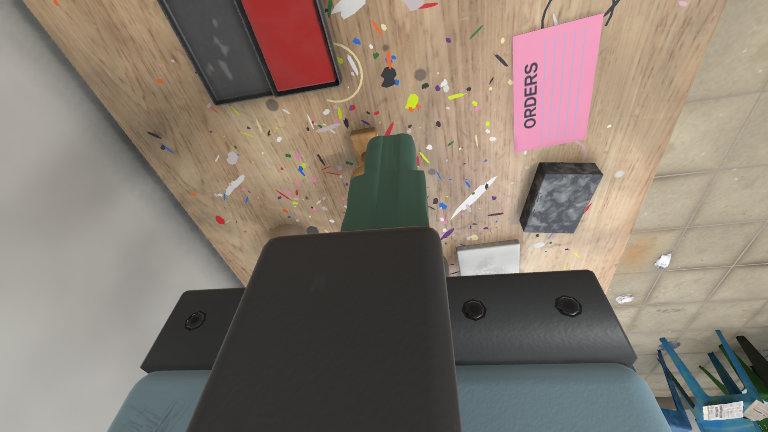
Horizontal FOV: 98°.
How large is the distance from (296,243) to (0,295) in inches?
15.47

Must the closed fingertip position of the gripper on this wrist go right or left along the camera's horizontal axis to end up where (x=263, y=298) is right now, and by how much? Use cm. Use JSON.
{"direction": "left", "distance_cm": 2.2}

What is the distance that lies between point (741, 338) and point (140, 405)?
295.1 centimetres

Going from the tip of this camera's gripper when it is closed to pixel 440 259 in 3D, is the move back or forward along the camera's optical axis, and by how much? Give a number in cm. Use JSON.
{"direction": "back", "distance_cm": 10.4}

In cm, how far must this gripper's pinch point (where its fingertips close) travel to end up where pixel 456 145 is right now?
25.5

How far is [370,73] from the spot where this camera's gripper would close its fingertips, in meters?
0.221

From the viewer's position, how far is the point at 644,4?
290mm

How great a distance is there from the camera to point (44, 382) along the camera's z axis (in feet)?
1.023

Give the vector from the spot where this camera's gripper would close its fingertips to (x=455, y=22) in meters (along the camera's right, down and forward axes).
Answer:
(0.060, -0.151, 0.151)

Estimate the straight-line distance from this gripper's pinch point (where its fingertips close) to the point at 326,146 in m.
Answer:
0.263

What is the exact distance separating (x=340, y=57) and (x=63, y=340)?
38.8cm

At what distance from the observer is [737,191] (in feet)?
4.293

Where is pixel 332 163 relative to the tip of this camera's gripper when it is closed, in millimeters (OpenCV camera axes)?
(-68, -40, 262)

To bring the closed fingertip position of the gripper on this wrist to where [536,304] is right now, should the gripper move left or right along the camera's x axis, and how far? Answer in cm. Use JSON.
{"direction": "right", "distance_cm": 2.5}

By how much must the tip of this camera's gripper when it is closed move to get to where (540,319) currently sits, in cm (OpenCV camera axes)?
(2.5, 4.5, -9.2)

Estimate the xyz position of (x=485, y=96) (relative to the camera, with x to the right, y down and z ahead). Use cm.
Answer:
(10.6, -12.4, 35.1)

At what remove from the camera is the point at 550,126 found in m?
0.368

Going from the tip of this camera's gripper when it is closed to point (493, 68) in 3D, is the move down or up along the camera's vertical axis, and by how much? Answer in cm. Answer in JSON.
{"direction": "up", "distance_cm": 12.0}

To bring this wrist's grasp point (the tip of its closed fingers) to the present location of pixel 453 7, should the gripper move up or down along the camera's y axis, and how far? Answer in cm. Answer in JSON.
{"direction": "up", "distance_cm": 16.0}

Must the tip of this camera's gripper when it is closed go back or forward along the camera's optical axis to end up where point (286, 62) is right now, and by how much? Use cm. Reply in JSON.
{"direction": "forward", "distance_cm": 16.9}
